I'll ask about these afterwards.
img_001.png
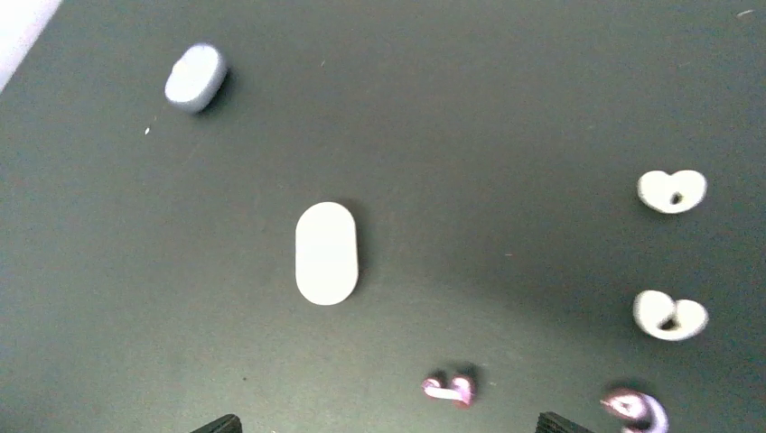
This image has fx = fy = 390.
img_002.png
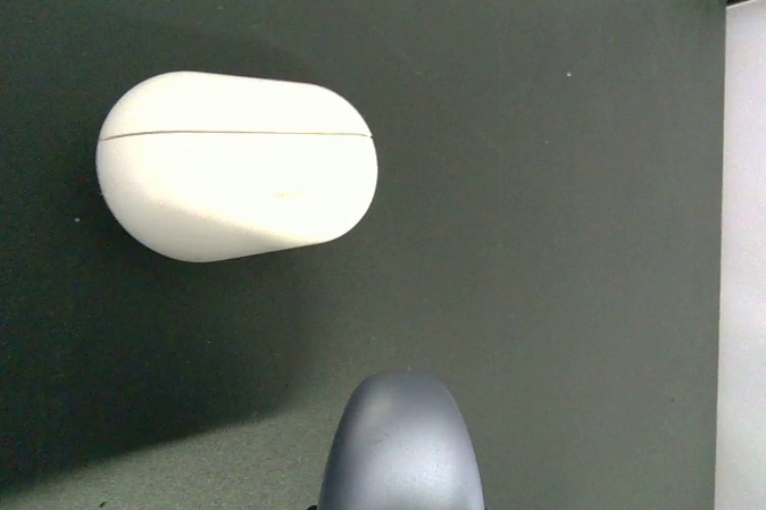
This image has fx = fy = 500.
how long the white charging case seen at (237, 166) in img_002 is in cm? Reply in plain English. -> Judging from the image, the white charging case seen at (237, 166) in img_002 is about 6cm long.
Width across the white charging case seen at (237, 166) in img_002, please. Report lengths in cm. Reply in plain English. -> The real width of the white charging case seen at (237, 166) in img_002 is roughly 4cm.
